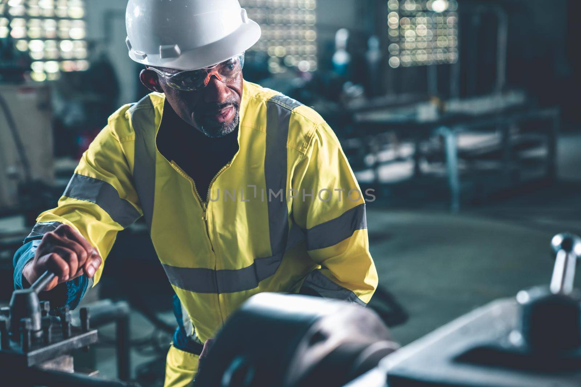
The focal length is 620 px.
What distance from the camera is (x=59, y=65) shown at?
7.42 metres

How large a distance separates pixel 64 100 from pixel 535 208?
5162 mm

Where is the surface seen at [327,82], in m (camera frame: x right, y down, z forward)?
(0.39, -1.18, 6.65)

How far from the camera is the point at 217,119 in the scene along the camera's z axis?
1345 millimetres

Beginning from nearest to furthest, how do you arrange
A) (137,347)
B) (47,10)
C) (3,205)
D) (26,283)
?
(26,283), (137,347), (3,205), (47,10)

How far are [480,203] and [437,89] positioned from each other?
725 centimetres

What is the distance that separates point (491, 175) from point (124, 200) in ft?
18.9

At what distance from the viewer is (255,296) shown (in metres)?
0.66

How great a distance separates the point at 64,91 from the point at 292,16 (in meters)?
4.52

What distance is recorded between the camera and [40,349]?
814 mm

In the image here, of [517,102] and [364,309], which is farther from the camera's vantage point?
[517,102]

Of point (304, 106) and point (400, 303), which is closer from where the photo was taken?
point (304, 106)

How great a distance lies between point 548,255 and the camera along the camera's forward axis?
452cm

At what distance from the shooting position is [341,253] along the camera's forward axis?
4.37 feet

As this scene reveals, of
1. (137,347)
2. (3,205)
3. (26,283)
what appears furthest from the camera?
(3,205)

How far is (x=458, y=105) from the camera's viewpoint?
6359 mm

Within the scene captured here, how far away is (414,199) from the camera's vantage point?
6594 millimetres

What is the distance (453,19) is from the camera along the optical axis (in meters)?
13.1

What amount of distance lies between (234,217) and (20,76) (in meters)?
3.45

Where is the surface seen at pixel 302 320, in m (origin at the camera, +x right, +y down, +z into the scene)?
(0.01, 0.12, 0.59)

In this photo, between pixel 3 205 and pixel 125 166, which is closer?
pixel 125 166

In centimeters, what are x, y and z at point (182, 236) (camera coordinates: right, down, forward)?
(-24, 9, 137)

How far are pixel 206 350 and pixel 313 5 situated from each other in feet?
33.8
